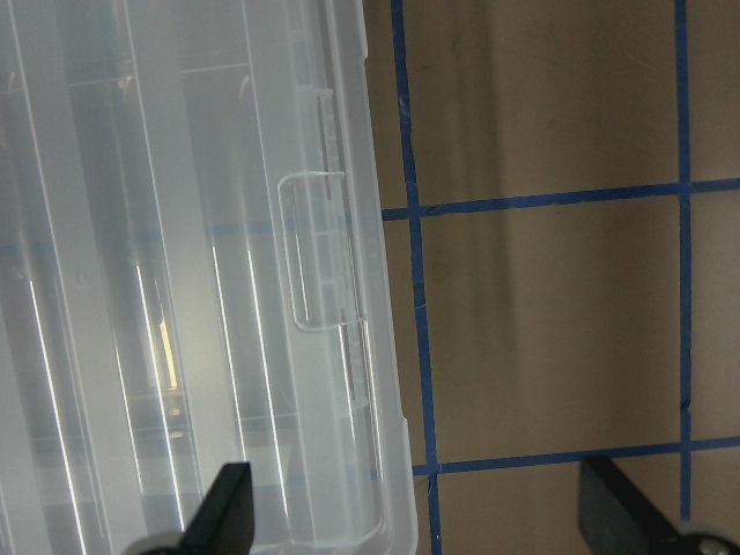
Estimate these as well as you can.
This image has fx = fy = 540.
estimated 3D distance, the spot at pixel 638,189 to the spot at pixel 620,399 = 19.0 centimetres
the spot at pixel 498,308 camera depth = 48.0 centimetres
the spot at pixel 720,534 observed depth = 51.1 centimetres
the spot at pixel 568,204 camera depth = 46.7 centimetres
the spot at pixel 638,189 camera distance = 46.6 centimetres
